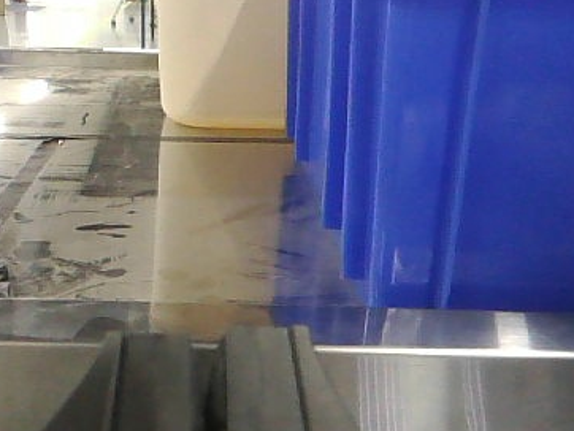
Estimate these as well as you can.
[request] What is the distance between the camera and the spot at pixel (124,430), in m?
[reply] I'd say 0.090 meters.
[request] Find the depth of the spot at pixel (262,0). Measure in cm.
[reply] The camera is 65.1 centimeters from the spot at pixel (262,0).
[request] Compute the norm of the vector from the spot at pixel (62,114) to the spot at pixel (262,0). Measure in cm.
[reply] I'd say 22.2 centimeters.
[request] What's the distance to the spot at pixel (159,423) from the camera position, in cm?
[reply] About 9.2 centimeters.
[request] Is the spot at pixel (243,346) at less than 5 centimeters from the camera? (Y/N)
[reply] N
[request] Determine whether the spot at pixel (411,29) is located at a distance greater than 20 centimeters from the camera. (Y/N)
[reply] Y
